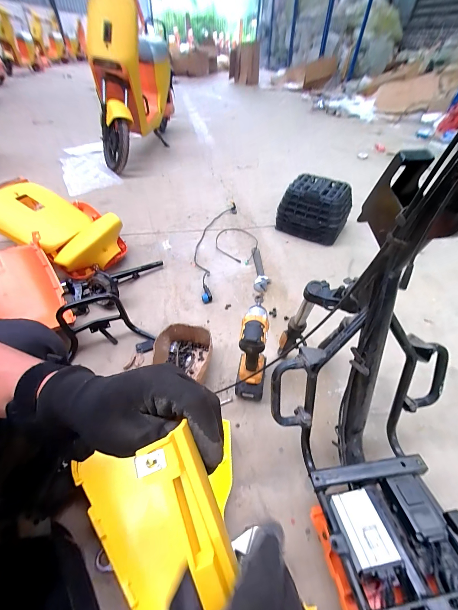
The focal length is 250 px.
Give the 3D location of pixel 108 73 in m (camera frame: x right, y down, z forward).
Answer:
(-0.762, -1.459, 1.607)

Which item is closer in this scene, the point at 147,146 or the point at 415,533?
the point at 415,533

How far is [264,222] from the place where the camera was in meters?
1.361

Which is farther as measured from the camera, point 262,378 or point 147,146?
point 147,146

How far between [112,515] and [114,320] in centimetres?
50.5

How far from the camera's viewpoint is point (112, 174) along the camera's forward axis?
68.45 inches

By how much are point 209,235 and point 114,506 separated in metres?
1.103

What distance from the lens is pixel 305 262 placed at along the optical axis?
1096 mm

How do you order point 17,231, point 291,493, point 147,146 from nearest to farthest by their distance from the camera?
point 291,493
point 17,231
point 147,146

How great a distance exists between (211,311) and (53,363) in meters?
0.710

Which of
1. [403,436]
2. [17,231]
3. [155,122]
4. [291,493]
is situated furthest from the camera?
[155,122]

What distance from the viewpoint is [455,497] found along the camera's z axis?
0.562m

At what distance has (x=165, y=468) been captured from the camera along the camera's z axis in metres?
0.151

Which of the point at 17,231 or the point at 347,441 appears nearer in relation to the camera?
the point at 347,441

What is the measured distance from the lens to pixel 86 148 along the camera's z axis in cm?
199.8

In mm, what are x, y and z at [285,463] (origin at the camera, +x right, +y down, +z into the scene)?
(136, 381, 613)

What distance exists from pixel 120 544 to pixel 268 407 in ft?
1.380

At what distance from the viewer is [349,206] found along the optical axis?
46.95 inches

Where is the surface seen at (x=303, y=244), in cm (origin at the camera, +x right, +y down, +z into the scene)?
(35.9, -29.4, 122.8)

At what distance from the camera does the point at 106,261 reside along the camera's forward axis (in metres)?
1.065

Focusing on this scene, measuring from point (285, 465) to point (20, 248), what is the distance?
3.716ft

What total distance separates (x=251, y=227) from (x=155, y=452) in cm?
131.4

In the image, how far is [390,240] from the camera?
34.2cm
